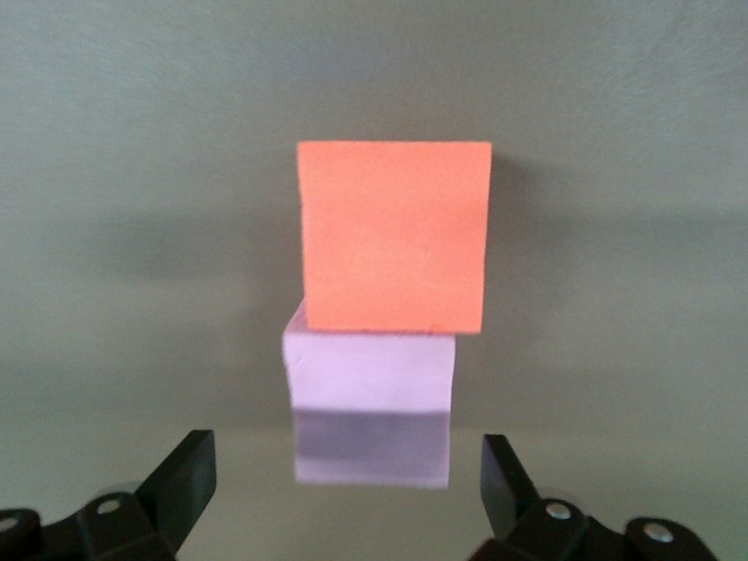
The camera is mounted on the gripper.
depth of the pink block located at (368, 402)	0.159 meters
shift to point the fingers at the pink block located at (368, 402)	right 0.007 meters, then up 0.021 meters
